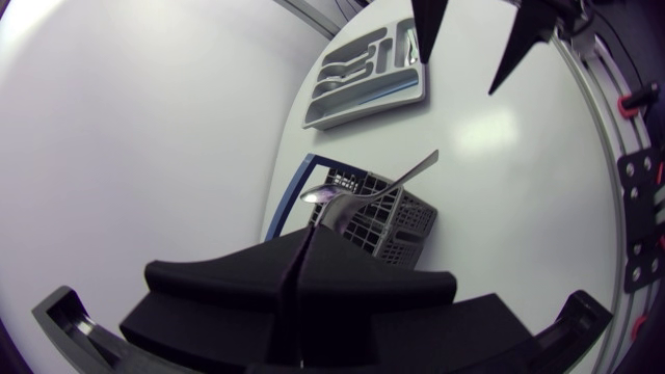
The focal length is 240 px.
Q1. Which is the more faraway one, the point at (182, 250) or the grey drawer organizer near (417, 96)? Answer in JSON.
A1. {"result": "point at (182, 250)"}

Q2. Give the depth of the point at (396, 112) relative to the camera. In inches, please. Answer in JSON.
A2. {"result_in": 18.7}

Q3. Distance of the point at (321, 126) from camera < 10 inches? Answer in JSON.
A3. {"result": false}

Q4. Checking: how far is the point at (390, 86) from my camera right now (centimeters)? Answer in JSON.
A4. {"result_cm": 50.3}

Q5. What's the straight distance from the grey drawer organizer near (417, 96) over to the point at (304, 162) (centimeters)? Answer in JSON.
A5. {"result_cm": 26.9}

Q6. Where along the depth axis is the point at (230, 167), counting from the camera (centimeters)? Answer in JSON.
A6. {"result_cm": 74.7}

